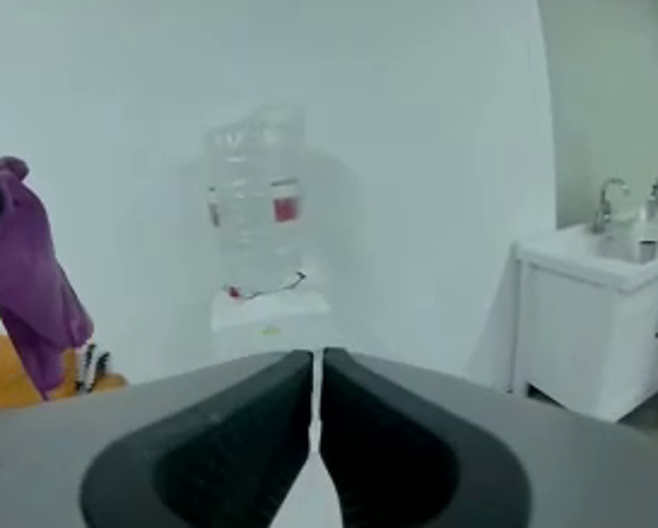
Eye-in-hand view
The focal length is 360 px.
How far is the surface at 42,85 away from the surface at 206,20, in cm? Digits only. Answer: 62.4
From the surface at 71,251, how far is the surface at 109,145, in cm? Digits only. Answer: 38.9
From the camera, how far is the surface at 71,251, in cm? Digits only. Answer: 110.6
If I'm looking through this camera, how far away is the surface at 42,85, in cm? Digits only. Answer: 94.4
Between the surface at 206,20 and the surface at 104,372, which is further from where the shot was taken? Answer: surface at 104,372
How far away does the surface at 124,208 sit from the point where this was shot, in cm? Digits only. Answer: 111.2
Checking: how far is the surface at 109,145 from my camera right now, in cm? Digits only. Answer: 105.1
